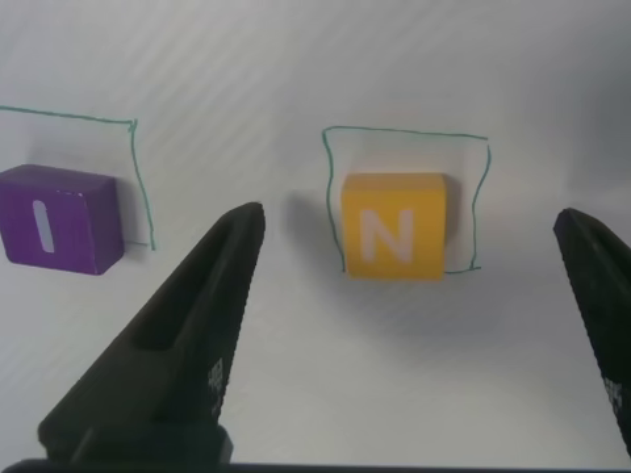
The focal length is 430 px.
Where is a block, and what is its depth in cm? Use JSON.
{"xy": [55, 204], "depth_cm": 12.4}
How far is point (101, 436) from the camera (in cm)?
6.3
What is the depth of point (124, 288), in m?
0.155
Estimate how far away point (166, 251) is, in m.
0.148
